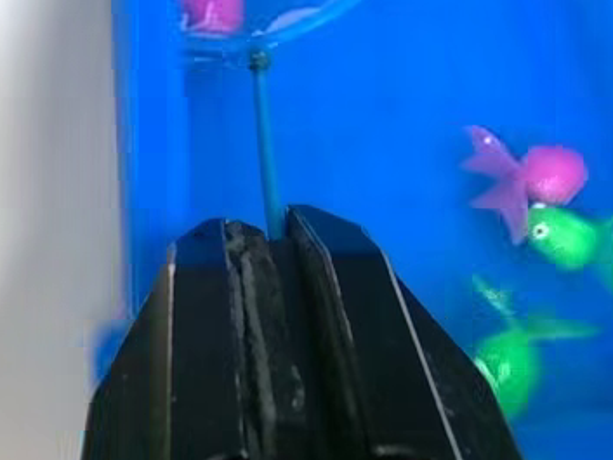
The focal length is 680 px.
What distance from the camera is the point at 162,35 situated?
11.9 cm

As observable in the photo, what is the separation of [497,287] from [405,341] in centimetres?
13.0

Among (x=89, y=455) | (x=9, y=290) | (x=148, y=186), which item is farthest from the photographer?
(x=9, y=290)

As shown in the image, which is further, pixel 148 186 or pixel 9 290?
pixel 9 290

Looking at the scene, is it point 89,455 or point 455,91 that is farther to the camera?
point 455,91

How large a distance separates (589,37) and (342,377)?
0.21 m

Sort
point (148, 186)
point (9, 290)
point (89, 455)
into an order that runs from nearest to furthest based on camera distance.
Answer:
point (89, 455) → point (148, 186) → point (9, 290)

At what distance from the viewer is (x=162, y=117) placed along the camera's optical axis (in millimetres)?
113

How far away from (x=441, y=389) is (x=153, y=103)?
0.237 feet

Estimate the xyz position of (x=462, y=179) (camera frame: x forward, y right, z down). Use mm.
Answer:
(195, 43, -14)

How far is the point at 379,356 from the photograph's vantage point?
64mm

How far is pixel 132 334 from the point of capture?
6.6cm

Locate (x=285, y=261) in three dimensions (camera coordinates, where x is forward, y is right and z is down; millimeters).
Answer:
(79, -3, 3)

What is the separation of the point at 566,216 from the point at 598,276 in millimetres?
19

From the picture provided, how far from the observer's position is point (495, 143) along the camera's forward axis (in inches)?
7.91

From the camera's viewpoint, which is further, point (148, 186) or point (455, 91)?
point (455, 91)

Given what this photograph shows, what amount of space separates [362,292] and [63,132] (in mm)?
146

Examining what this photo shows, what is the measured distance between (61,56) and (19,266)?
65 mm

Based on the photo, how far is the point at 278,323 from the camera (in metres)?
0.07

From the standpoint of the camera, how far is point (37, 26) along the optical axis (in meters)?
0.20

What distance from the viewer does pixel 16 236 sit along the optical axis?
0.590 feet

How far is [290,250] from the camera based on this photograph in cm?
8.1

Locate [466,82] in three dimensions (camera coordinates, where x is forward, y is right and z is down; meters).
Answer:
(0.207, 0.047, -0.044)
